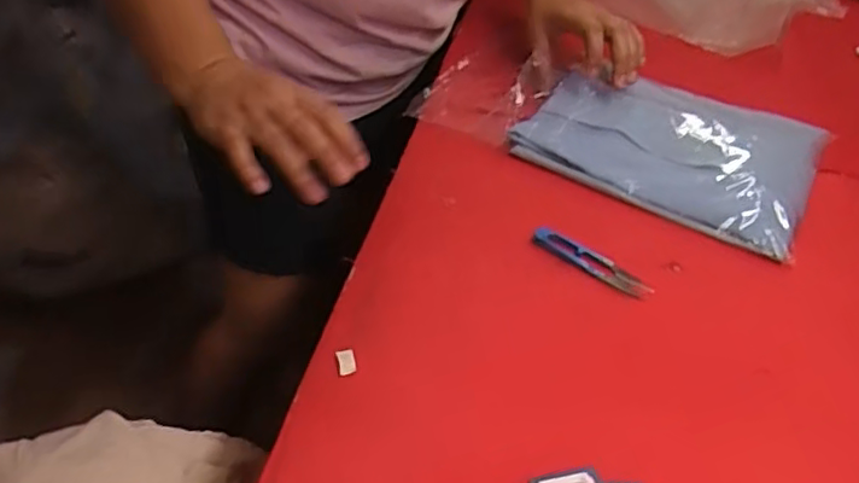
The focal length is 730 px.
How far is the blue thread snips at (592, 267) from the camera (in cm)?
60.4
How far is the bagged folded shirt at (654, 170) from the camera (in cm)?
71.4
